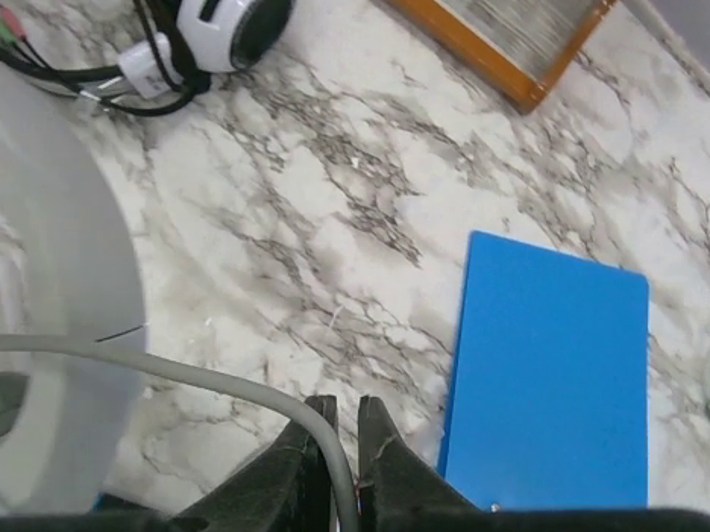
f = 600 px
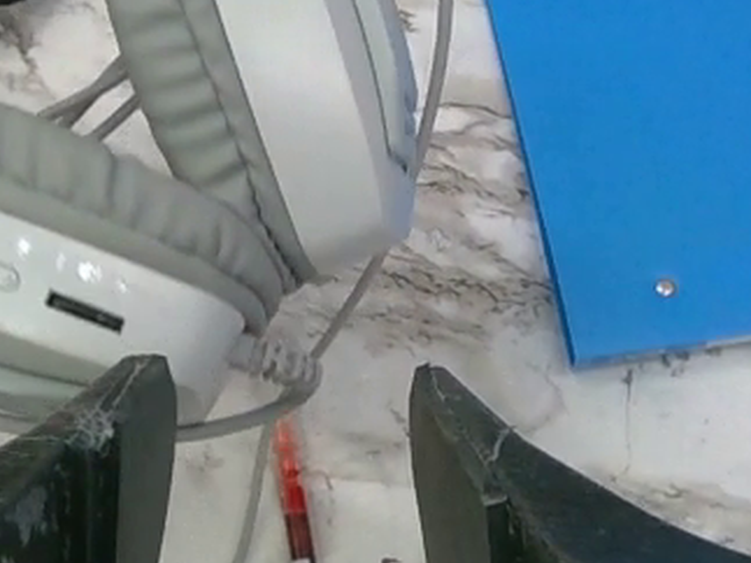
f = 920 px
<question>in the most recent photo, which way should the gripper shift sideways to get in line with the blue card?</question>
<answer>right</answer>
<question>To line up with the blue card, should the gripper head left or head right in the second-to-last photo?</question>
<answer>right</answer>
